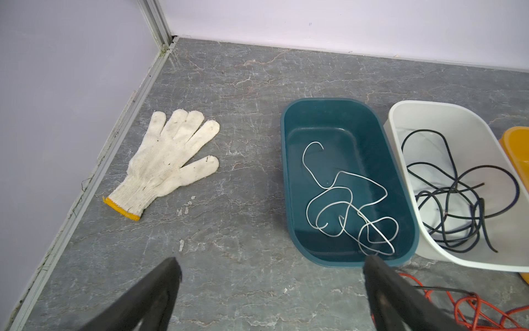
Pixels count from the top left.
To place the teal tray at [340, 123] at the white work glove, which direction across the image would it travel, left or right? left
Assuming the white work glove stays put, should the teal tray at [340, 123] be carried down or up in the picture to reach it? down
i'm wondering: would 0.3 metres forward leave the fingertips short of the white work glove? Nope.
